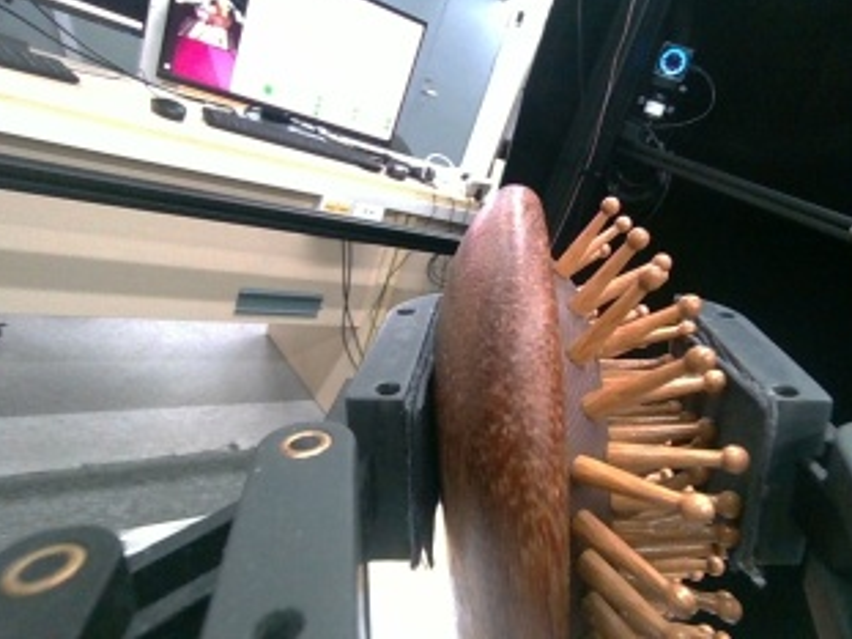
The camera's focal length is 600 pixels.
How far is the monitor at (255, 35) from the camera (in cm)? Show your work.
Actual size ≈ 59.9 cm
Opposite edges: (170, 11), (409, 79)
Size in the image = √((409 − 170)² + (79 − 11)²) = 248 px
Depth = focal length × actual size ÷ size in the image = 600 × 59.9 ÷ 248 = 144.9 cm
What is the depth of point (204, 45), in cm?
138.7
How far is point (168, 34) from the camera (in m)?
1.342
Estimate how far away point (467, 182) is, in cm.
174.2
